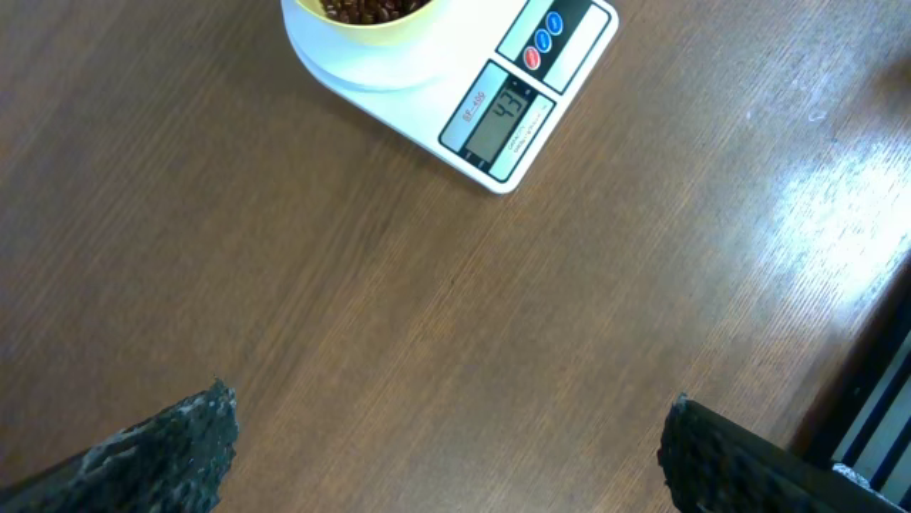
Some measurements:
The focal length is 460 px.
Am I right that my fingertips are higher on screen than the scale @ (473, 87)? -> No.
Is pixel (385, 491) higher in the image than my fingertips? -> No.
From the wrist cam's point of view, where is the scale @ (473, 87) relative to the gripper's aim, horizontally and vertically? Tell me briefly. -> Needs 12 mm right and 37 mm up to point at the scale @ (473, 87).
